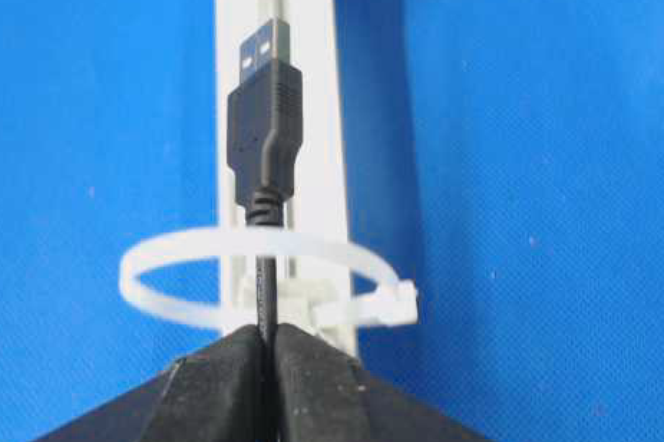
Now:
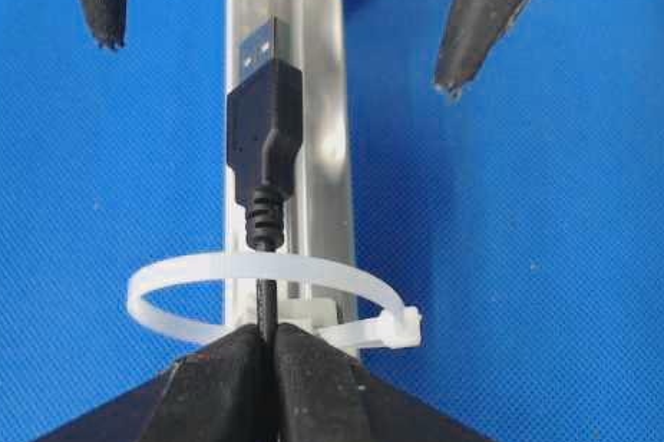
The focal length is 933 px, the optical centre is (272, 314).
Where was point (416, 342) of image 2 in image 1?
[413, 319]
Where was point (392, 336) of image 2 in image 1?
[388, 313]
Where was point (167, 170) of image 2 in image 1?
[162, 154]
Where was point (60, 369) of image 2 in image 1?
[60, 356]
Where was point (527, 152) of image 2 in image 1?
[523, 128]
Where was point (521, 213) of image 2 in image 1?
[518, 188]
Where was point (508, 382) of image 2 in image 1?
[508, 358]
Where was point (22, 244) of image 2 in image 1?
[19, 232]
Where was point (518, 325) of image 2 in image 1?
[517, 300]
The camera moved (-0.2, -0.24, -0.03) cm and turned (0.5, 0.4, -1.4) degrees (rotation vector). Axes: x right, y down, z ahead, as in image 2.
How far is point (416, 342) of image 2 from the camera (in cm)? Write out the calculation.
In image 1: (413, 319)
Lens distortion: small
Corrected for the turn = (413, 319) rotated by (-0.5, -0.4, 1.4) degrees = (406, 330)
Shift in y = 330 - 342 = -12 px
Pixels from centre = 330 - 314 = 16 px
Depth = (focal length × move down - pixels from centre × move ahead) / shift = (933 × (-0.24) - 16 × (-0.03)) / (-12) = (-223.92 - (-0.48)) / (-12) = -223.44 / (-12) = 18.6 cm
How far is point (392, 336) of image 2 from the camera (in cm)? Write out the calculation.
In image 1: (388, 313)
Lens distortion: small
Corrected for the turn = (388, 313) rotated by (-0.5, -0.4, 1.4) degrees = (381, 324)
Shift in y = 324 - 336 = -12 px
Pixels from centre = 324 - 314 = 10 px
Depth = (focal length × move down - pixels from centre × move ahead) / shift = (933 × (-0.24) - 10 × (-0.03)) / (-12) = (-223.92 - (-0.3)) / (-12) = -223.62 / (-12) = 18.6 cm
